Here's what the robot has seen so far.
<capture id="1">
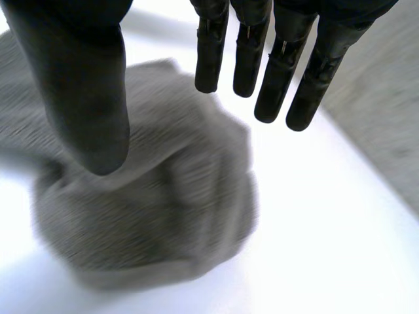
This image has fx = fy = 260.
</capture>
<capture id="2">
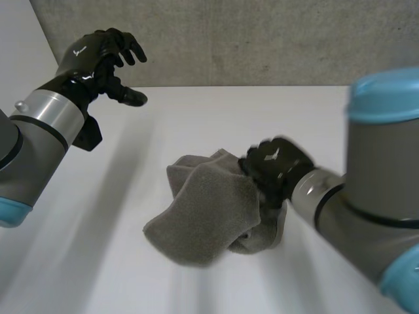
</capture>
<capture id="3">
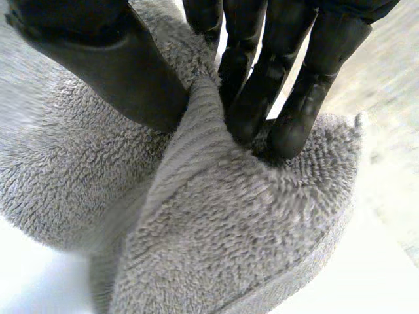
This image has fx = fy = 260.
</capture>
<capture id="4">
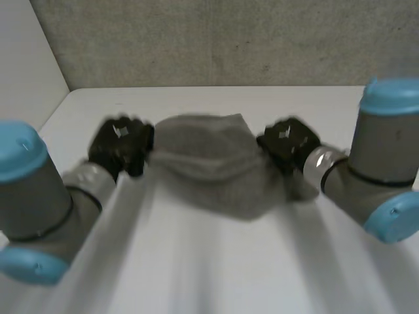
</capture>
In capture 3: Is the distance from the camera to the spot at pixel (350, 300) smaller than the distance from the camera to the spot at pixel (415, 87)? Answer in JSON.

{"estimate": true}

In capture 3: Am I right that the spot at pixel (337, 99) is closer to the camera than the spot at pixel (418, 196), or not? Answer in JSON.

{"estimate": false}

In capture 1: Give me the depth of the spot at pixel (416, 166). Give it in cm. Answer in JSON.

{"estimate_cm": 58}

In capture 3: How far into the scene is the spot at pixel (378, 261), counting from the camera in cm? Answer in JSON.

{"estimate_cm": 46}

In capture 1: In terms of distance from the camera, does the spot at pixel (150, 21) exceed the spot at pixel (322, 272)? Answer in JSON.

{"estimate": true}

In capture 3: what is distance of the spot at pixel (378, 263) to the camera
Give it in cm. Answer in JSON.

{"estimate_cm": 46}

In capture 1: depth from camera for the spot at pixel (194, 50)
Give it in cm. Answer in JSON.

{"estimate_cm": 54}

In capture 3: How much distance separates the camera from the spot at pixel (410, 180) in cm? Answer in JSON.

{"estimate_cm": 51}

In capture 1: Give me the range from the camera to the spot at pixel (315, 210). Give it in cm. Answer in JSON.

{"estimate_cm": 41}

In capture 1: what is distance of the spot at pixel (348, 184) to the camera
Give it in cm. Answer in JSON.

{"estimate_cm": 52}

